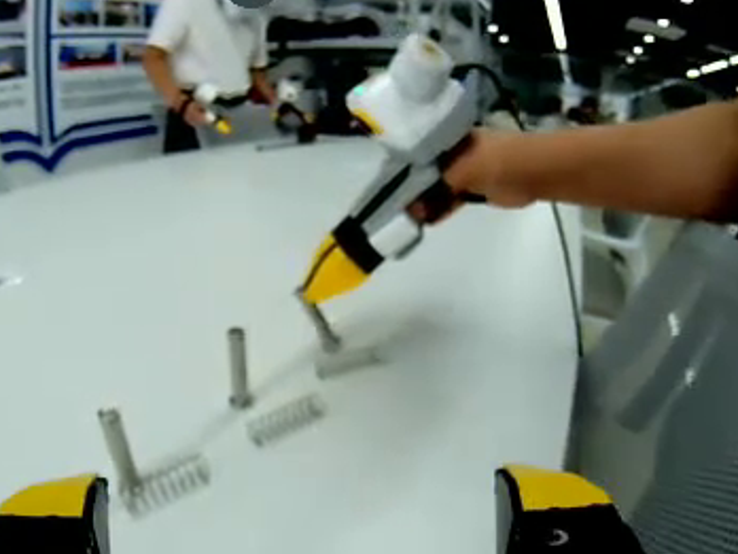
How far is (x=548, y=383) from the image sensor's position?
34.5cm

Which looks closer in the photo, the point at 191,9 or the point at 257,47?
the point at 191,9

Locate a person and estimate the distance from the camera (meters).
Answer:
(208,45), 1.333 meters

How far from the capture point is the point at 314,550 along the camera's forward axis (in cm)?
19.4

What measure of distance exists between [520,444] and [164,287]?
0.373 metres

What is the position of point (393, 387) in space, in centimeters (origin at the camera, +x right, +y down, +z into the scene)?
(2.0, 8.2, 32.9)

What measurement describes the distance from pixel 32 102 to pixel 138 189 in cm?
157.2

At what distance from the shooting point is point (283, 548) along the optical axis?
0.631 feet

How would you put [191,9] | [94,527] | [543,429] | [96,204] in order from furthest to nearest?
[191,9], [96,204], [543,429], [94,527]

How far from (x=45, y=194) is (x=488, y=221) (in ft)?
3.022

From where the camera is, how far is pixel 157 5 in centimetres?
211.1

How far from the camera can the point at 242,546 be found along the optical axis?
7.46 inches

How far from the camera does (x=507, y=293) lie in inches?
19.71

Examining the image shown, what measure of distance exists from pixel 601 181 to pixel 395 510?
253 millimetres

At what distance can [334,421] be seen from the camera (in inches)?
11.33

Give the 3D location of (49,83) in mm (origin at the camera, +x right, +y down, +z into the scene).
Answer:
(-1566, -992, 1690)

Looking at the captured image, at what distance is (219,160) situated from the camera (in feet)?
3.875

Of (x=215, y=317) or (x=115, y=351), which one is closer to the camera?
(x=115, y=351)
